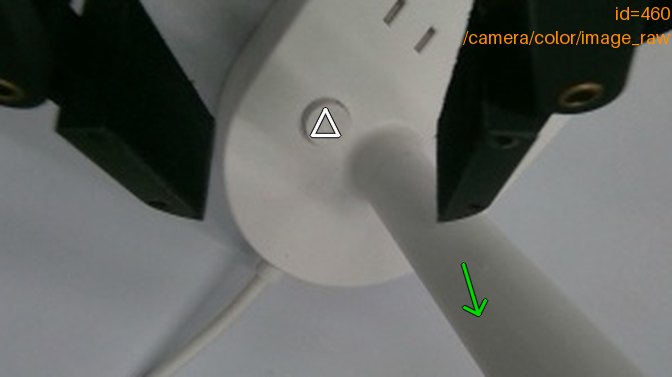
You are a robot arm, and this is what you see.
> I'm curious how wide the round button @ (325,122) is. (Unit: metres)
0.014 m.
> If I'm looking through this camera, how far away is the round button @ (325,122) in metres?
0.145 m.
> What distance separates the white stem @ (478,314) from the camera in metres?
0.097 m.
